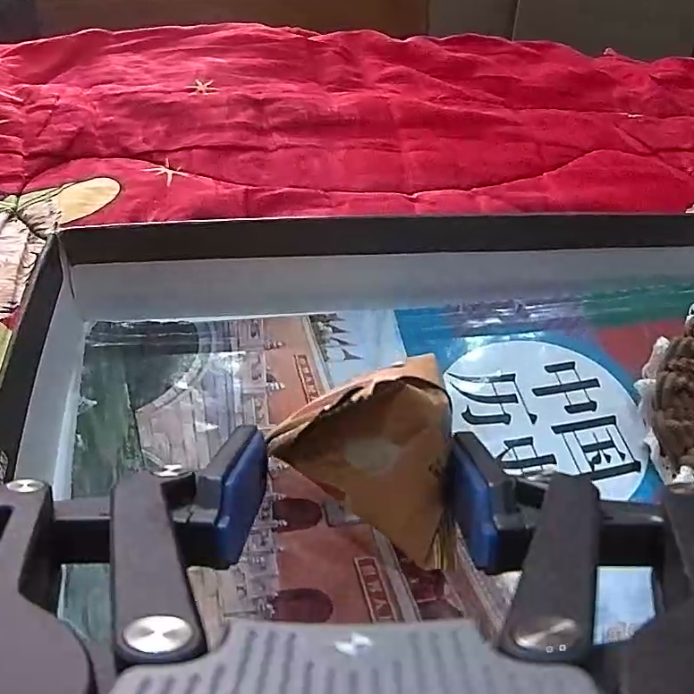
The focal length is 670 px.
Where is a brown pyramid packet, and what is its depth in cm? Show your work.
Location: (371, 442)
Edges: (348, 509), (443, 384)
Size in the image = √((443 - 348)² + (509 - 384)²) = 157 px
Actual size ≈ 3.4 cm
Distance = focal length · actual size / size in the image = 670 · 3.4 / 157 = 14.5 cm
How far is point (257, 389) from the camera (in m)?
0.203
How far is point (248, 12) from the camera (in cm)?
60.3
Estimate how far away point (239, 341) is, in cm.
21.7
